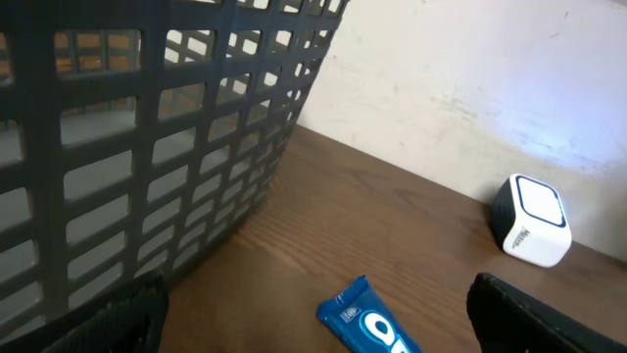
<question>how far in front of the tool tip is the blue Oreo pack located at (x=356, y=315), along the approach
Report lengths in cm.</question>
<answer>About 12.2 centimetres along the axis.</answer>
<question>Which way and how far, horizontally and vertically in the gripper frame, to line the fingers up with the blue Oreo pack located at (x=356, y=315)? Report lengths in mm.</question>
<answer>Go 35 millimetres to the right and 154 millimetres down.</answer>
